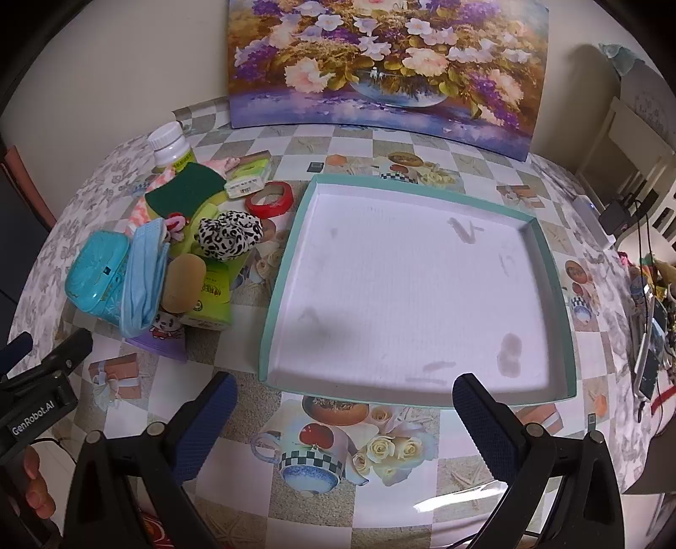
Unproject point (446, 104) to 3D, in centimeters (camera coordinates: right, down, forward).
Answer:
(18.4, -34.2, 33.8)

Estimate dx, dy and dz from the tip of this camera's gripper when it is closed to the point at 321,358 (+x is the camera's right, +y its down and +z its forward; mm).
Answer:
(-19, 14, 82)

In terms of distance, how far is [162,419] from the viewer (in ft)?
0.587

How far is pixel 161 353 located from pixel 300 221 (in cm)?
18.5

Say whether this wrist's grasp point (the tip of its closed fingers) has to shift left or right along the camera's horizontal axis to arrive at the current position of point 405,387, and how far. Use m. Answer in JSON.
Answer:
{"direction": "right", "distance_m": 0.051}

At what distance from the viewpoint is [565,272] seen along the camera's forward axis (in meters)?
0.263

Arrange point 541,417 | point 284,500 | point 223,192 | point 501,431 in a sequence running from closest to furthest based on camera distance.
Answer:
point 501,431
point 284,500
point 541,417
point 223,192

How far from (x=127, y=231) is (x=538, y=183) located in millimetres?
650

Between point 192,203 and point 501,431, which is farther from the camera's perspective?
point 192,203

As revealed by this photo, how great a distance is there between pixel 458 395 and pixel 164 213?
304 millimetres

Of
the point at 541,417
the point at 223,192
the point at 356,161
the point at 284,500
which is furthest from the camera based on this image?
the point at 356,161

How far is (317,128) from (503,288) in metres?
0.389

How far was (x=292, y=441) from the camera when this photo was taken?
0.180 meters

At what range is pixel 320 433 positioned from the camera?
18.5 cm

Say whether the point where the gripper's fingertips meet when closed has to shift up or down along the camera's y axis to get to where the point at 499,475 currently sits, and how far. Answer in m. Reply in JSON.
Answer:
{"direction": "down", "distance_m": 0.022}

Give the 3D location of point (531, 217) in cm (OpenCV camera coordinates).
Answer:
(25.1, -10.6, 26.5)

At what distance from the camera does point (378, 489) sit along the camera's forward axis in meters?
0.163

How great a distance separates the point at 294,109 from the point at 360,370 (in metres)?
0.445

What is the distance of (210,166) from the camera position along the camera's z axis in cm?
29.4

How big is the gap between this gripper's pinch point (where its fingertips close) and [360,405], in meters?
0.085

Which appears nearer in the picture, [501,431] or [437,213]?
[501,431]

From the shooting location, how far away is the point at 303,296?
0.774 feet

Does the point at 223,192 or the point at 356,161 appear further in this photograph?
the point at 356,161

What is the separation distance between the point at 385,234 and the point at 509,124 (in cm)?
38.1

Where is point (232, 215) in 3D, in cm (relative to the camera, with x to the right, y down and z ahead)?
(-11.8, -8.8, 24.9)

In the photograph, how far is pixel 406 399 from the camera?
0.197 metres

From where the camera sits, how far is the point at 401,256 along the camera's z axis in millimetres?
259
